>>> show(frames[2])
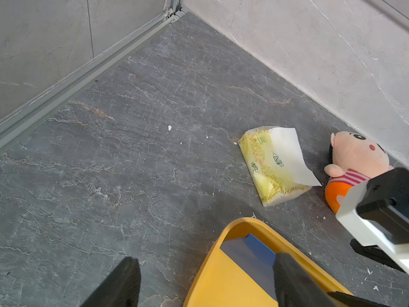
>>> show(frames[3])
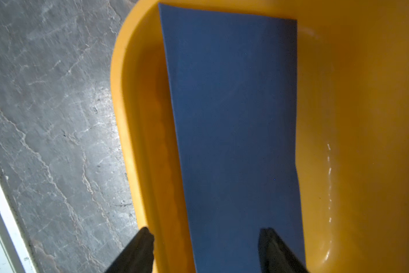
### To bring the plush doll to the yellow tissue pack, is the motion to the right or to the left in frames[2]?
left

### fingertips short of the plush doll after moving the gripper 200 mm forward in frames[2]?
yes

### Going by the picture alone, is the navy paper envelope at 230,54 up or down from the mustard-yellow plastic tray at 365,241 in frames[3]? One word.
up

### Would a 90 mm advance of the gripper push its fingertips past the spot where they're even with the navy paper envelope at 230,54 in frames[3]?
yes

